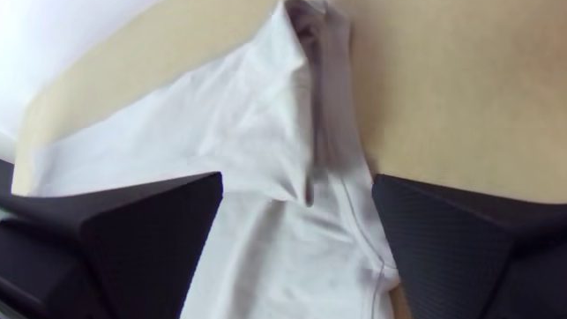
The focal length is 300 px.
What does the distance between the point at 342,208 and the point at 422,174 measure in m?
0.058

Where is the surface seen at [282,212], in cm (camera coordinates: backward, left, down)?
(-22.1, 0.1, 3.9)

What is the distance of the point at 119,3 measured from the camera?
0.414 m

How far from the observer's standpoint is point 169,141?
285 millimetres

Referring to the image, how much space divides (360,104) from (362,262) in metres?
0.112

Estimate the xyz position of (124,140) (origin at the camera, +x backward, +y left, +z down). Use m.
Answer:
(-0.327, 0.189, -0.016)

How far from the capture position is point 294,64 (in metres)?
0.208

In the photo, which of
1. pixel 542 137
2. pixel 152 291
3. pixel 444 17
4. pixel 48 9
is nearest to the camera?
pixel 152 291

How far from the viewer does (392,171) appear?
192 millimetres

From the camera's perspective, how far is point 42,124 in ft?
1.679

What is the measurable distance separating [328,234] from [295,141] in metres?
0.068

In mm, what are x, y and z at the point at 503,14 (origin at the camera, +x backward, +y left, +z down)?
(-169, -173, -105)

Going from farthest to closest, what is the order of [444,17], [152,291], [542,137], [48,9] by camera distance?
[48,9]
[444,17]
[542,137]
[152,291]

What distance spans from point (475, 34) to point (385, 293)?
19.4 cm

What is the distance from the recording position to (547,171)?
5.52 inches

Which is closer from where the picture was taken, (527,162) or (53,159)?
(527,162)

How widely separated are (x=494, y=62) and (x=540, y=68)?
0.039 meters

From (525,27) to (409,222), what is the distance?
0.646 feet

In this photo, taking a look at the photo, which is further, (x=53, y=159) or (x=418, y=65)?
(x=53, y=159)

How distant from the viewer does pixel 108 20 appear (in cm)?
44.4

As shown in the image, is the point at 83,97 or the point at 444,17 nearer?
the point at 444,17

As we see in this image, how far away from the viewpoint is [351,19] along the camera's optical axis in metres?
0.233

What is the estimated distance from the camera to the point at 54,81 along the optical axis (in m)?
0.544
